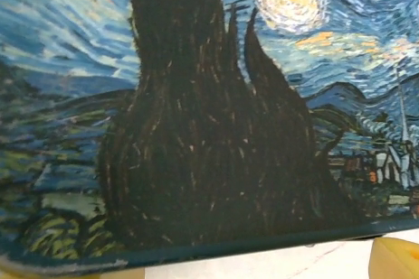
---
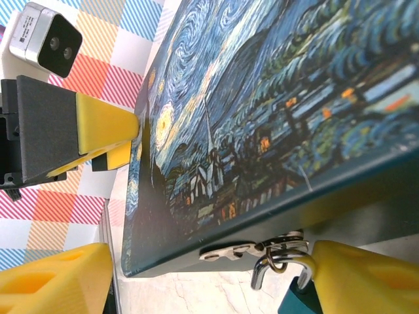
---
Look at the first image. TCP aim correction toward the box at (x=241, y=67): 0.3 cm left and 5.0 cm up
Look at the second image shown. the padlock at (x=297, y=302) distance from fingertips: 3.5 cm
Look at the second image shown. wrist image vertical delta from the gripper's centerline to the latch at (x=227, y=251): 1.7 cm up
